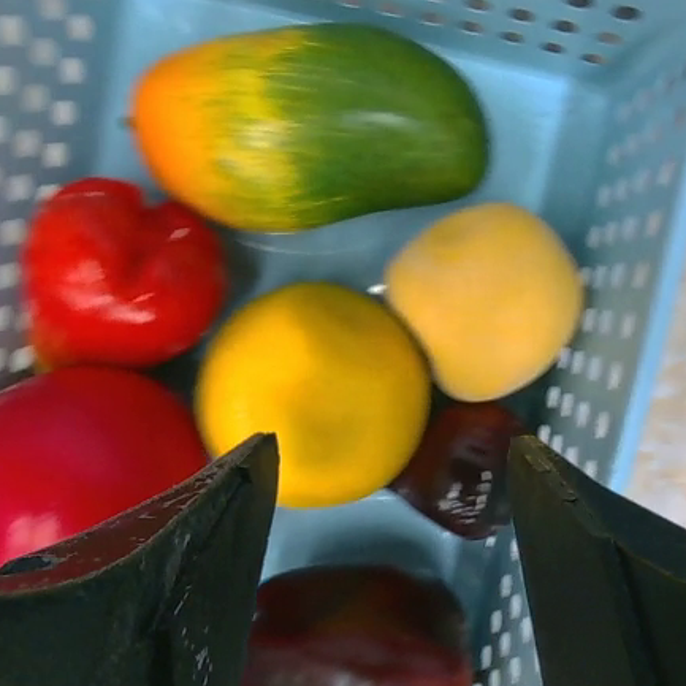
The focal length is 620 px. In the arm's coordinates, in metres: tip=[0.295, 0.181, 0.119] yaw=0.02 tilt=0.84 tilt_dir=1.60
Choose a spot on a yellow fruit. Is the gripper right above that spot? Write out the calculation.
Yellow fruit: at (316, 366)
Where the gripper would land: (396, 420)
Error right in the picture: about -0.025 m
Error up in the picture: about 0.016 m
Picture right, in the arm's axes = (cos(yaw), sin(yaw)) = (cos(0.02), sin(0.02)) = (1.000, 0.020)
Picture up, in the arm's axes = (-sin(yaw), cos(yaw)) = (-0.020, 1.000)
Move = error right * picture right + error up * picture up = -0.025 * (1.000, 0.020) + 0.016 * (-0.020, 1.000) = (-0.025, 0.015) m
Target = tip + move = (0.295, 0.181) + (-0.025, 0.015) = (0.270, 0.196) m
Distance to move = sqrt((-0.025)^2 + 0.015^2) = 0.029 m
Lined up (within 0.02 m)? 0.029 >= 0.02, so no
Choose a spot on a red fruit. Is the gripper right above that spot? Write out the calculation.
Red fruit: at (80, 442)
Where the gripper would land: (396, 420)
Error right in the picture: about -0.095 m
Error up in the picture: about -0.007 m
Picture right, in the arm's axes = (cos(yaw), sin(yaw)) = (cos(0.02), sin(0.02)) = (1.000, 0.020)
Picture up, in the arm's axes = (-sin(yaw), cos(yaw)) = (-0.020, 1.000)
Move = error right * picture right + error up * picture up = -0.095 * (1.000, 0.020) + (-0.007) * (-0.020, 1.000) = (-0.095, -0.009) m
Target = tip + move = (0.295, 0.181) + (-0.095, -0.009) = (0.200, 0.172) m
Distance to move = sqrt((-0.095)^2 + (-0.009)^2) = 0.095 m
Lined up (within 0.02 m)? 0.095 >= 0.02, so no
